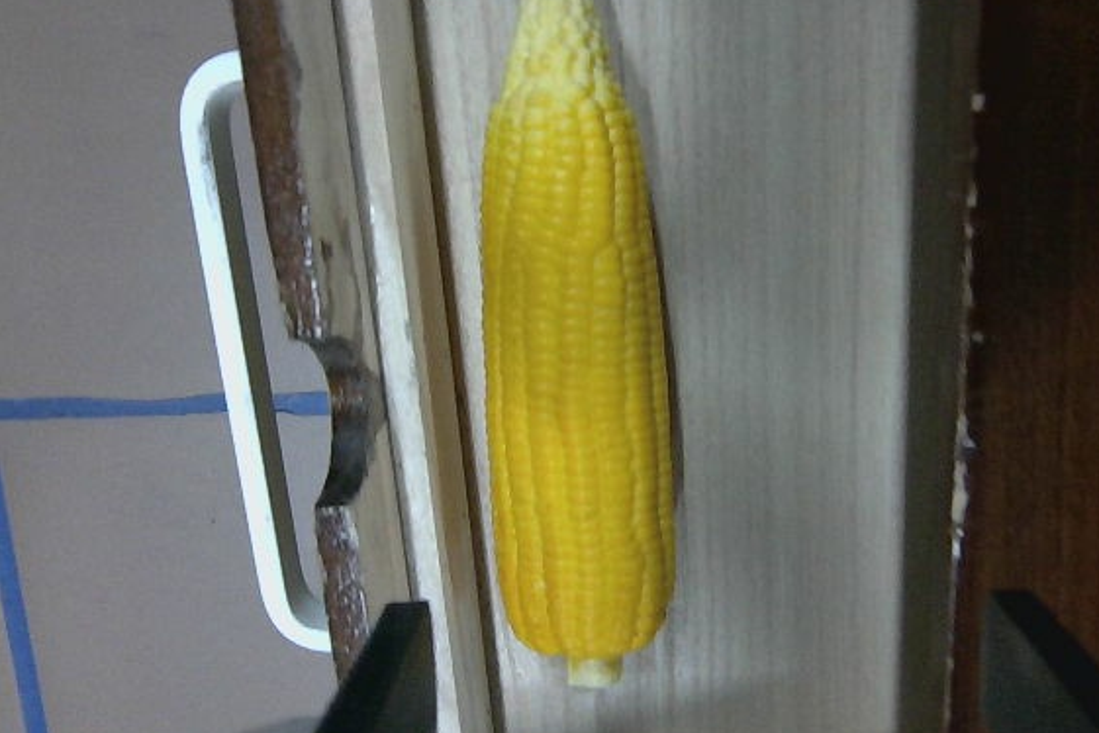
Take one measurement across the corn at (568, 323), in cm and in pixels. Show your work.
Physical span ≈ 4.4 cm
Edges: (483, 327), (663, 319)
Span in the image = √((663 - 483)² + (327 - 319)²) = 180 px
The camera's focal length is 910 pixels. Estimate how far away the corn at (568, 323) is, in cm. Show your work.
Distance from the camera = focal length × physical span / span in the image = 910 × 4.4 / 180 = 22.2 cm
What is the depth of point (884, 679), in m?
0.266
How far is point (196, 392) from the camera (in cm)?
40.0
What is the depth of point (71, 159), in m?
0.378
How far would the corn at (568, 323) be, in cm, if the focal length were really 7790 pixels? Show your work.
Distance from the camera = focal length × physical span / span in the image = 7790 × 4.4 / 180 = 190.4 cm
